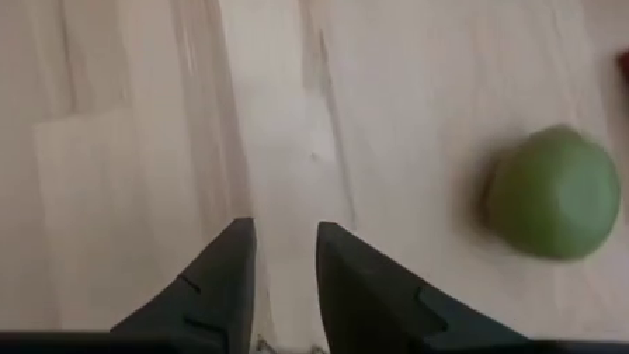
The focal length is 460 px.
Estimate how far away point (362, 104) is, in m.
0.219
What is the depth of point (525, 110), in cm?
22.7
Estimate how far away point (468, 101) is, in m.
0.224
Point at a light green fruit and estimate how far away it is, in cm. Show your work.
Pixel: (555, 193)
Opposite edges: (523, 250), (589, 140)
Size in the image = √((589 − 523)² + (250 − 140)²) = 128 px
Actual size ≈ 5.5 cm
Distance = focal length × actual size / size in the image = 460 × 5.5 / 128 = 19.8 cm
